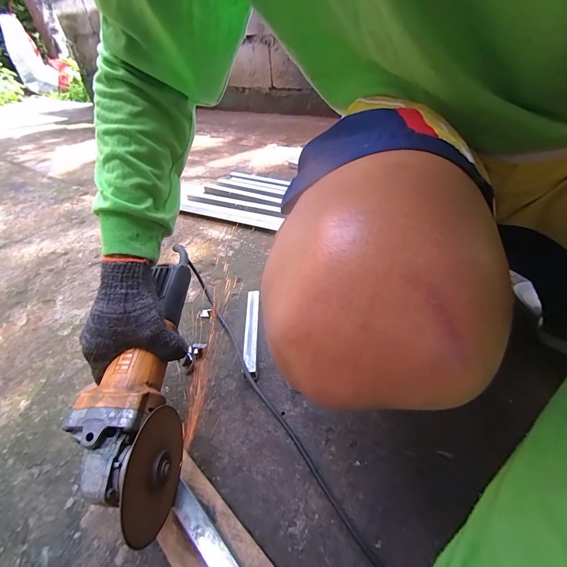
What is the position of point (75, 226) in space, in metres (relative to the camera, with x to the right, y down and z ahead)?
(-0.584, -0.160, 0.821)

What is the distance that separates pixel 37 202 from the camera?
97.6 centimetres

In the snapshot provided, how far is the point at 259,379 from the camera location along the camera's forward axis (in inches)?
16.30

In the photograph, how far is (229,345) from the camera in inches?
18.26

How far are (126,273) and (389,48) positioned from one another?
0.293 meters

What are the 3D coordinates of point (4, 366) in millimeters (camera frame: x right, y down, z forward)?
(-447, 134, 469)

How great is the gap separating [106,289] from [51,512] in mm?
253

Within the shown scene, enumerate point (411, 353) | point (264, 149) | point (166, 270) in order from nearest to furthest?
1. point (411, 353)
2. point (166, 270)
3. point (264, 149)

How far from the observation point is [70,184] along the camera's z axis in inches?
42.42

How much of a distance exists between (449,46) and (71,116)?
8.483 ft

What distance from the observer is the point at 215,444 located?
13.97 inches

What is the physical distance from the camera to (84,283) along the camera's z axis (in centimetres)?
61.5

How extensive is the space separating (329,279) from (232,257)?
21.91 inches

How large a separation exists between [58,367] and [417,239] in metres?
0.560

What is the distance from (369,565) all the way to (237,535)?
12.3 centimetres

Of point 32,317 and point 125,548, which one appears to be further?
point 32,317

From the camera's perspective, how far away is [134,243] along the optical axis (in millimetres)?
309

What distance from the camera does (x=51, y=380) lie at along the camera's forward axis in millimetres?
444

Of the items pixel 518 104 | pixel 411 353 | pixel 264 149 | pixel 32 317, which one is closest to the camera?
pixel 411 353

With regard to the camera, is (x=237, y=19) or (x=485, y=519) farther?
(x=237, y=19)

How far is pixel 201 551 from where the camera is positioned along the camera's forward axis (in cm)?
25.5

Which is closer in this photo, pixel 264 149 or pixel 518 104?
pixel 518 104

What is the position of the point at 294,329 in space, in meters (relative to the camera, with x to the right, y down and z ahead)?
(0.004, 0.019, 0.119)
